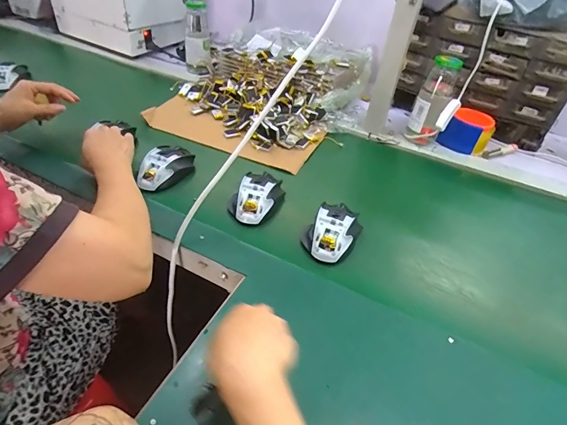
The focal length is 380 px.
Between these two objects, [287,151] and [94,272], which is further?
[287,151]

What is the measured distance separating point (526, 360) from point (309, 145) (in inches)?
18.84

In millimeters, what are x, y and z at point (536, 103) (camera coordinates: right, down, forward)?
(487, -210, 762)

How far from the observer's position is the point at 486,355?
468mm

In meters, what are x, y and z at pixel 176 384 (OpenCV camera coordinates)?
(-0.111, 0.178, 0.391)

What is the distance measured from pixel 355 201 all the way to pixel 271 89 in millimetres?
302

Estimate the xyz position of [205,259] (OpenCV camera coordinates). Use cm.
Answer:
(-11.0, 6.6, 53.2)

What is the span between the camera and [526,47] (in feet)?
2.332

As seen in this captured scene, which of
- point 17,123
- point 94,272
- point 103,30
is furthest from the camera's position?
point 103,30

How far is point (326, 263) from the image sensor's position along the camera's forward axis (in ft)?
1.776

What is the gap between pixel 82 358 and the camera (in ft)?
1.932

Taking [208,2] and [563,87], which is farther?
[208,2]

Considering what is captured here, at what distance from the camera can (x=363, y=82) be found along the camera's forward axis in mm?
931

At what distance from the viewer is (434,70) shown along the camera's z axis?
0.723m

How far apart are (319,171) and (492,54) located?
15.40 inches

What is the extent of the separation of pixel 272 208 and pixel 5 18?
122.4 centimetres

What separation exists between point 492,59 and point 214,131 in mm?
552

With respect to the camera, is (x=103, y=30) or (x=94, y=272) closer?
(x=94, y=272)

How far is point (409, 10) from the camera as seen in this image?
0.655 metres

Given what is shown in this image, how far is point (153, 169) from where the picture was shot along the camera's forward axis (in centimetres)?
62.7

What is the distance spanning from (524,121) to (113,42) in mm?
1002

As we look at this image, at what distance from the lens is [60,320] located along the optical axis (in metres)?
0.593

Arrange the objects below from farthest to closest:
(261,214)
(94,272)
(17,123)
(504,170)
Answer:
(504,170) → (17,123) → (261,214) → (94,272)
